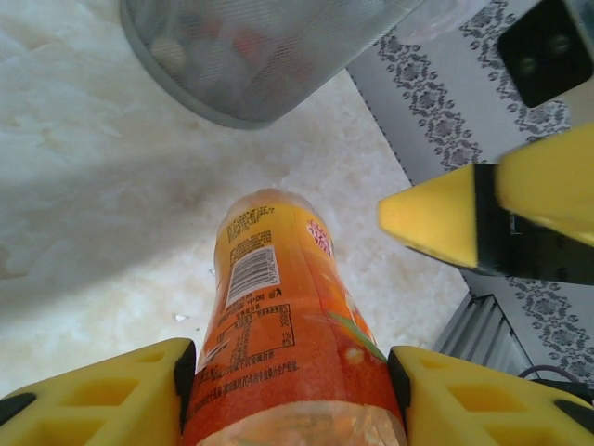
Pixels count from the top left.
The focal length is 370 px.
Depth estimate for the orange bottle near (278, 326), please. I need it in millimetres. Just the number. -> 97
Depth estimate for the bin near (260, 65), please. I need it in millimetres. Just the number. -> 322
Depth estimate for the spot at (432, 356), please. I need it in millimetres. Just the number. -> 82
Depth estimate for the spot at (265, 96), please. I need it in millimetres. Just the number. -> 364
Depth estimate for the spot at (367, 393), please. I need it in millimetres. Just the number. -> 82
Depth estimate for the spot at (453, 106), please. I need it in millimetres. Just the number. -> 632
